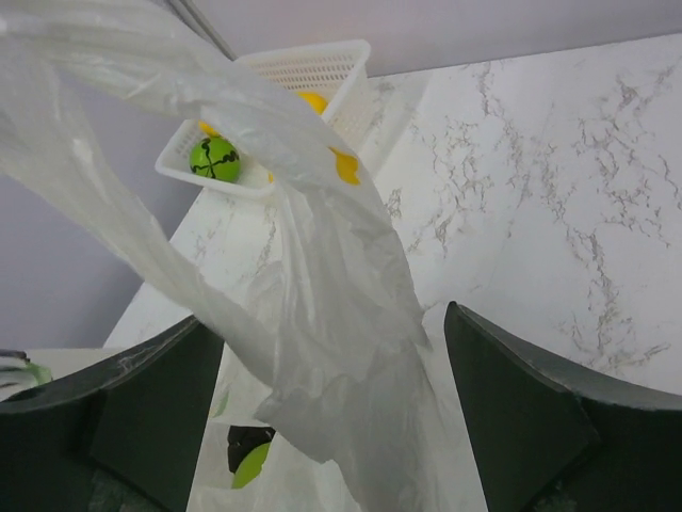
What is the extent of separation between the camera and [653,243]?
1.136 ft

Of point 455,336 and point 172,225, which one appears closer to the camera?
point 455,336

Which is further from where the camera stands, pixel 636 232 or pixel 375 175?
pixel 375 175

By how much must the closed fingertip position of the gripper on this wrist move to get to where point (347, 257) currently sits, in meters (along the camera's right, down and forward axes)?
(0.005, -0.021, 0.014)

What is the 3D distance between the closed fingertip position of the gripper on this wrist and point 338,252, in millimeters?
25

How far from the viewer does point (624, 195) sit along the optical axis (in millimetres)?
379

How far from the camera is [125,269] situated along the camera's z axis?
771 mm

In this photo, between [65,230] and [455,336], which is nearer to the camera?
[455,336]

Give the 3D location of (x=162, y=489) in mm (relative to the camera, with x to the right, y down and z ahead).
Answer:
(-42, 55, 99)

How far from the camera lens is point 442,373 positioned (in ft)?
1.25

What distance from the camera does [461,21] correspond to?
1.822ft

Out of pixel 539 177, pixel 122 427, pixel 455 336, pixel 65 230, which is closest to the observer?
pixel 122 427

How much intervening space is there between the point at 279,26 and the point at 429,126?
1.132 feet

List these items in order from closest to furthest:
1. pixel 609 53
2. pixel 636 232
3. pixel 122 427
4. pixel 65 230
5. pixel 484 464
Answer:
pixel 122 427, pixel 484 464, pixel 636 232, pixel 609 53, pixel 65 230

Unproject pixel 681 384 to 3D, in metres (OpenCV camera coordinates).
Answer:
(0.243, 0.090, 0.292)

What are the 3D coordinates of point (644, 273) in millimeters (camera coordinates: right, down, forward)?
(251, 14, 339)

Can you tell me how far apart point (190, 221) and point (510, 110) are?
556 mm

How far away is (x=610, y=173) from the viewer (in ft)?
1.30

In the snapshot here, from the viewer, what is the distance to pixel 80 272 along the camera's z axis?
714 mm

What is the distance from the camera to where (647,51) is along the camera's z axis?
17.48 inches

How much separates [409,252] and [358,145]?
0.22m

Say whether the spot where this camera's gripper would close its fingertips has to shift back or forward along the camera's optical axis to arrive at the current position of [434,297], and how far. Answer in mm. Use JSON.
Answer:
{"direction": "forward", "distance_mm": 279}

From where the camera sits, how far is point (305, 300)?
5.96 inches

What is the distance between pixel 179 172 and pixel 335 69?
0.930ft

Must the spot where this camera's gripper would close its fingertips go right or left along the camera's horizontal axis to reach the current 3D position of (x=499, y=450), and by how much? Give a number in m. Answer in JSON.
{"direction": "right", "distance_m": 0.042}

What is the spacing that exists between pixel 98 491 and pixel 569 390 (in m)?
0.09

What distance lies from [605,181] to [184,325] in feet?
1.37
